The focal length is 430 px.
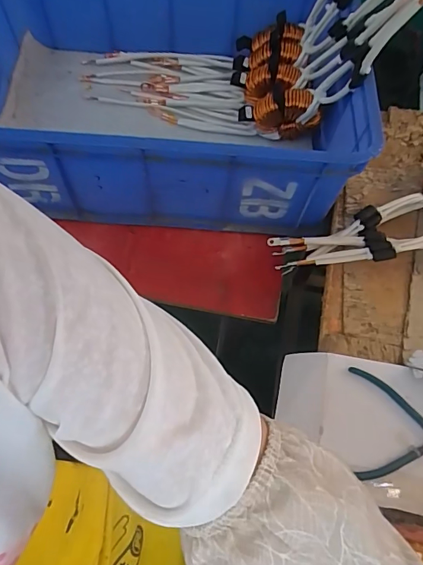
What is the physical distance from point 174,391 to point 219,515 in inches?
2.69

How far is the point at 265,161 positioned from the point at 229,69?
38.8cm

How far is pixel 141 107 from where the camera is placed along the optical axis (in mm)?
803

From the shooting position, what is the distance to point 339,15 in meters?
0.67

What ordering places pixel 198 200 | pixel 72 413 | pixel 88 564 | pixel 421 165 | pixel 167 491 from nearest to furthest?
pixel 72 413
pixel 167 491
pixel 88 564
pixel 198 200
pixel 421 165

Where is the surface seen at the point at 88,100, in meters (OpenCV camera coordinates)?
(-0.240, -0.354, 0.813)

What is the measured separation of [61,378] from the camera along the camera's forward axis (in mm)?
170

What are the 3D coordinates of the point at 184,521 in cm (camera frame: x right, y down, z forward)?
(-1.4, 12.1, 21.7)

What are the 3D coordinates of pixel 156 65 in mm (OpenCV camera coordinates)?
(-112, -435, 844)

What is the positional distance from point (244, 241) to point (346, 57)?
30.8 cm

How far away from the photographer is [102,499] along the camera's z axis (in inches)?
17.51

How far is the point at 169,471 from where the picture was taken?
0.20m

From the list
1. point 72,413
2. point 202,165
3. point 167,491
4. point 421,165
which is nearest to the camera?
point 72,413

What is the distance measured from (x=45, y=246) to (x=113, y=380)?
6.3cm

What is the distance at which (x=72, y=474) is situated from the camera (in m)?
0.41

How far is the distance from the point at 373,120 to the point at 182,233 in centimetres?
32.7

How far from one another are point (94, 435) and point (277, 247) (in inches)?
19.44

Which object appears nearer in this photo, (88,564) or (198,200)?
(88,564)

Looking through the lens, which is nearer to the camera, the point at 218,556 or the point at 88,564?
the point at 218,556

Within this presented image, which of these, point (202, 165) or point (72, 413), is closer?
point (72, 413)

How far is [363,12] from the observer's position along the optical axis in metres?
0.60

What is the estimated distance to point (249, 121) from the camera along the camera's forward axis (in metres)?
0.75

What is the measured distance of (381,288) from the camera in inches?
24.73
